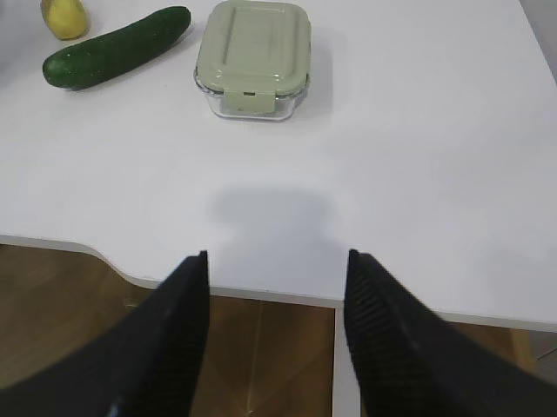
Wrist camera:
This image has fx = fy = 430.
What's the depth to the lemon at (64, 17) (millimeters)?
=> 467 millimeters.
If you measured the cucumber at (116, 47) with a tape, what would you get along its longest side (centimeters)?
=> 16.7 centimeters.
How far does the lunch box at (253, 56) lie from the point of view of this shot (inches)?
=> 15.5 inches.
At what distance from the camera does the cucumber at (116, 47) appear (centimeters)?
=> 43.5 centimeters.
